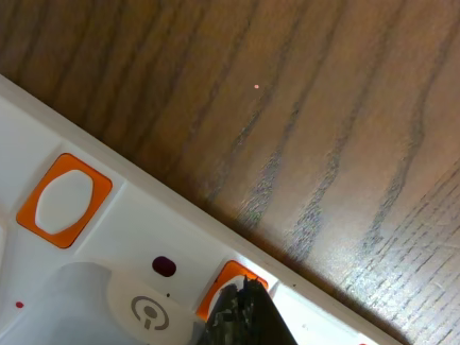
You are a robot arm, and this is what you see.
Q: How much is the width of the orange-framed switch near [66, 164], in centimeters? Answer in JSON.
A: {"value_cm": 1.6}
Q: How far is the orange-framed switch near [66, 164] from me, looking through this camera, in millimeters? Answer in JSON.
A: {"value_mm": 91}
